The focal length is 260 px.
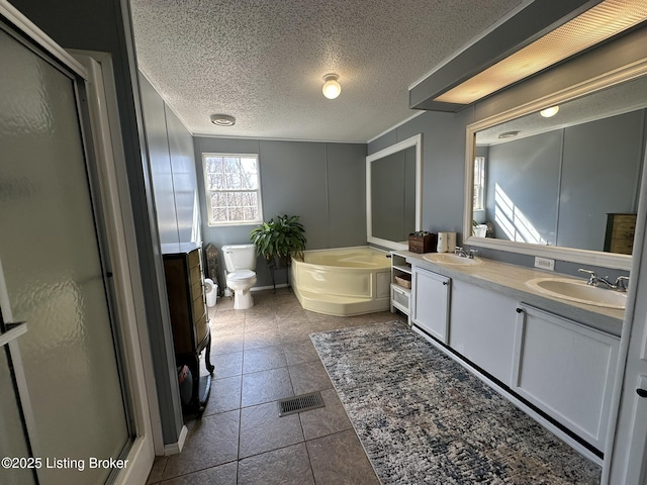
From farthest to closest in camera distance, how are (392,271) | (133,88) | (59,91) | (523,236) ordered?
(392,271), (523,236), (133,88), (59,91)

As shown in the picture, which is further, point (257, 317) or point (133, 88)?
point (257, 317)

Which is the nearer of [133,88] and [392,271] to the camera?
[133,88]

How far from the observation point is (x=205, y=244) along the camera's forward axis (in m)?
4.14

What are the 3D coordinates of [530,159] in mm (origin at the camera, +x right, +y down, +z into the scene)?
(1639, -661, 2033)

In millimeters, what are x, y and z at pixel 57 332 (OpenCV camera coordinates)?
(-984, 334, 948)

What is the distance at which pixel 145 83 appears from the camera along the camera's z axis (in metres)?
1.90

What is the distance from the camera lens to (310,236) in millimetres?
4516

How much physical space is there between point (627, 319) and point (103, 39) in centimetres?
255

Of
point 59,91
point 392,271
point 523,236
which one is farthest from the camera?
point 392,271

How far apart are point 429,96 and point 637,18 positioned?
1141 mm

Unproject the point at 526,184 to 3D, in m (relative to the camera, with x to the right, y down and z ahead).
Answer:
(1.65, -0.47, 2.08)

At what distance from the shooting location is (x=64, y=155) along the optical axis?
3.45 ft

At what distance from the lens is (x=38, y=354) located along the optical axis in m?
0.86

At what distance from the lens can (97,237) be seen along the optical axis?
1.23 metres

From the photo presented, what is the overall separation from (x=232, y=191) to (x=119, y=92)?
2968mm

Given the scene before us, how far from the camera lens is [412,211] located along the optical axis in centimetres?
346

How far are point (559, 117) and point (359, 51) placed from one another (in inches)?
59.1

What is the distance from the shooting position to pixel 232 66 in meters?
2.03

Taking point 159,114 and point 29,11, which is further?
point 159,114

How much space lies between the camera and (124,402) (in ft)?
4.48

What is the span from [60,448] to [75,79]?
1482 mm

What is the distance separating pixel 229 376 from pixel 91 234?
5.24 feet
